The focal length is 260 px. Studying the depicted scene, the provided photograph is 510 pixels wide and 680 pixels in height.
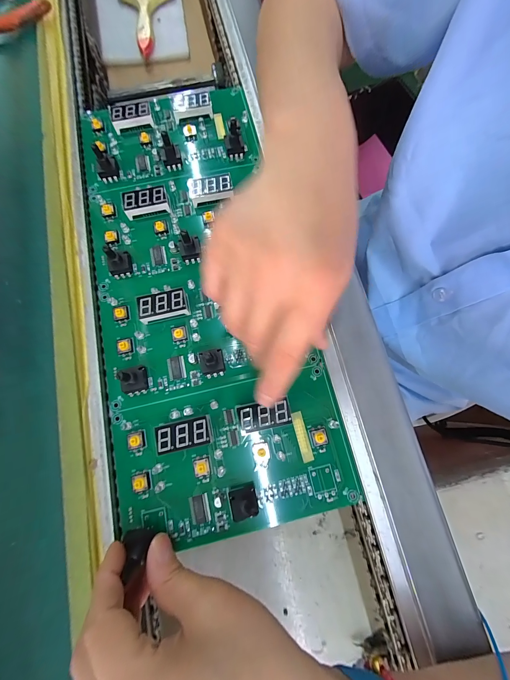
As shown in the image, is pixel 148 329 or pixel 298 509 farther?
pixel 148 329

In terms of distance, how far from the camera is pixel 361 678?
13.1cm

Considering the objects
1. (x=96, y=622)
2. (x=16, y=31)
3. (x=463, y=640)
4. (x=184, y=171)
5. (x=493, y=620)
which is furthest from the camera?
(x=493, y=620)

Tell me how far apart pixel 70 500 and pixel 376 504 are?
8.07 inches

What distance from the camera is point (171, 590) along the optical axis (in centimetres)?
14.5

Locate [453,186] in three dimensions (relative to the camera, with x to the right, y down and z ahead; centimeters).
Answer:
(13.0, -10.0, 17.3)

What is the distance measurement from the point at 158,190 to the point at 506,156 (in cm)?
24.4

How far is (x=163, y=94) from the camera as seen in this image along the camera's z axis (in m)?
0.381

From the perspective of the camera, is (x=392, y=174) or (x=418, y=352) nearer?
(x=392, y=174)

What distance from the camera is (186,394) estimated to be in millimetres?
203

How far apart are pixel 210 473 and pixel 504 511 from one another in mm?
475

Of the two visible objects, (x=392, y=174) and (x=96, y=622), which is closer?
(x=96, y=622)

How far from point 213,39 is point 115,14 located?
22.7cm

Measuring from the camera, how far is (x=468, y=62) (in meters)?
0.139

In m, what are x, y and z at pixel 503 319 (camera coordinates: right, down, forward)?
(0.169, -0.014, 0.180)

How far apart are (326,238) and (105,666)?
0.204 metres

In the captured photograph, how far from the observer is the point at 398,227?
8.24 inches

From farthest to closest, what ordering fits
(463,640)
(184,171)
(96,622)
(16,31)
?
1. (16,31)
2. (184,171)
3. (463,640)
4. (96,622)

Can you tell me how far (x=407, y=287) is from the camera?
0.232 metres

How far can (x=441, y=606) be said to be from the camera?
6.50 inches

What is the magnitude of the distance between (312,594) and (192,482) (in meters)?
0.195

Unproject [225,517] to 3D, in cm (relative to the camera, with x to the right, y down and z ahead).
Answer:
(-2.1, 12.3, 18.4)

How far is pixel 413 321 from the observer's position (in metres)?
0.231
